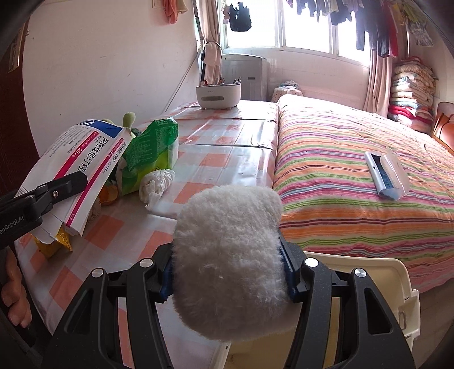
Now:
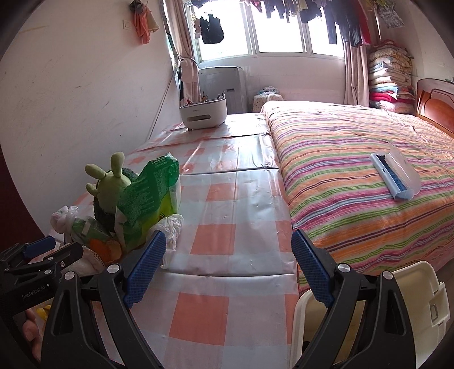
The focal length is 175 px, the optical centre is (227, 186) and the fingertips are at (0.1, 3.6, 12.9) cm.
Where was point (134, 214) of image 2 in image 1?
[133, 161]
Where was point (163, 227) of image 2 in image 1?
[155, 175]
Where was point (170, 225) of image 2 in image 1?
[161, 175]
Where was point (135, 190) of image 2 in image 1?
[138, 141]
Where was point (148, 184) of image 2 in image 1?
[149, 138]
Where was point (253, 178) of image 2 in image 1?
[246, 153]
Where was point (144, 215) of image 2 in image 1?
[142, 165]
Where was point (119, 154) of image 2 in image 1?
[130, 114]
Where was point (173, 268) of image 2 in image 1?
[155, 211]
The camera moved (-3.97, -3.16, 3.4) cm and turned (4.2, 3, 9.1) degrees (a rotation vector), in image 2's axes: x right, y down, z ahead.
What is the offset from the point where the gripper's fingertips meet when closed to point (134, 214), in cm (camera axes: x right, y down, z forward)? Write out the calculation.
Match in image 1: (133, 161)
Lens distortion: too large to triangulate
Depth ≈ 18.9 cm
Right of the camera ≈ -11.4 cm
Down from the camera ≈ 3.4 cm
Offset = (right, down, depth) − fingertips = (-11.4, 3.4, 18.9) − (0.1, 3.6, 12.9) = (-11.5, -0.2, 6.0) cm
Is that point where the fingertips would close? no
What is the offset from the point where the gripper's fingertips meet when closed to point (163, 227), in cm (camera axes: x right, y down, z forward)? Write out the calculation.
Match in image 1: (155, 175)
Lens distortion: too large to triangulate
Depth ≈ 20.4 cm
Right of the camera ≈ -8.0 cm
Down from the camera ≈ 5.1 cm
Offset = (right, down, depth) − fingertips = (-8.0, 5.1, 20.4) − (0.1, 3.6, 12.9) = (-8.1, 1.5, 7.5) cm
Is that point where the fingertips would close? no
